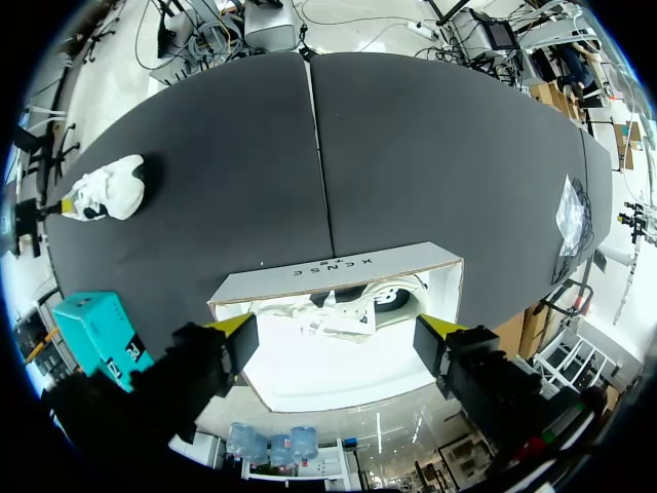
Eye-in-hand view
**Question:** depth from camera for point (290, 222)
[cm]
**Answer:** 34.4 cm

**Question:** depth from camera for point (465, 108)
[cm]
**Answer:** 32.0 cm

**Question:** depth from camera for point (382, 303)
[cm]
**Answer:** 34.3 cm

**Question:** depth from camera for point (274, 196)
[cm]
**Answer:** 33.2 cm

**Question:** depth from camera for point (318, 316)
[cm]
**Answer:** 29.4 cm

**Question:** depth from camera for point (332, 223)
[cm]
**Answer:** 35.2 cm

